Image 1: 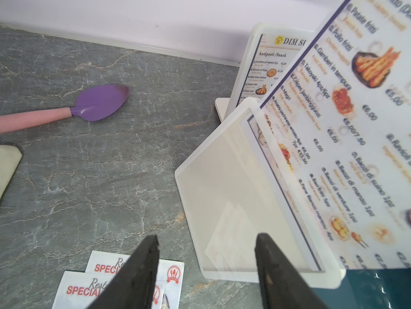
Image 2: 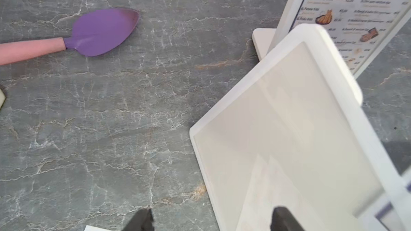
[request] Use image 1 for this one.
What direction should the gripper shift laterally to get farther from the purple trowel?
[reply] right
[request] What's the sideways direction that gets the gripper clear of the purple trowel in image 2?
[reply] right
